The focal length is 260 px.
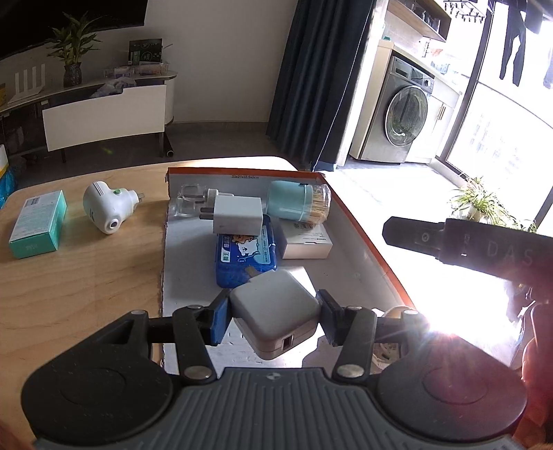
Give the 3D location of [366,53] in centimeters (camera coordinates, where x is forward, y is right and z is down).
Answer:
(100.7, 46.3, -92.6)

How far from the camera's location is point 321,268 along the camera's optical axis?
0.297m

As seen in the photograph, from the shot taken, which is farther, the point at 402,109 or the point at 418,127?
the point at 418,127

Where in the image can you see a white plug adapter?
[237, 214]

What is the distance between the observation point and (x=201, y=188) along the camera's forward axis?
327mm

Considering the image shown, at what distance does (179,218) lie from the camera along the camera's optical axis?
0.316 meters

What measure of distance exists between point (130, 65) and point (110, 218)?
51.37 inches

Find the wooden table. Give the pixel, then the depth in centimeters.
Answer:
[86,277], 21.9 centimeters

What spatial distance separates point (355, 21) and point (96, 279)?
132.4 centimetres

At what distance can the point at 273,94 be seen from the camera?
156.4 centimetres

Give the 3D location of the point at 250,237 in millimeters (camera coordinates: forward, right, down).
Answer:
(266, -26, 1)

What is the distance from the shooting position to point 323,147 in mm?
1283

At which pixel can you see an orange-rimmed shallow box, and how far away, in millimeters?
[362, 235], 290 millimeters

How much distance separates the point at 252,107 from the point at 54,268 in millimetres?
1646

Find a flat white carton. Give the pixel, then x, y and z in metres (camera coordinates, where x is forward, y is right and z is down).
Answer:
(306, 241), at (0.290, 0.035, 0.005)

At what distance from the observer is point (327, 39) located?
39.56 inches

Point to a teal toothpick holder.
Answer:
[297, 200]

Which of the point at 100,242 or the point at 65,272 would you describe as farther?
the point at 100,242

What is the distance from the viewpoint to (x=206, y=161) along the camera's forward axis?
1.491 ft

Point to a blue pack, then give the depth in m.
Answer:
[247,256], 0.245 m

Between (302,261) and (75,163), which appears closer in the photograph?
(302,261)

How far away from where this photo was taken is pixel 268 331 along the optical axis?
11.5cm

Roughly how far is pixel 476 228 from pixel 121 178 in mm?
452
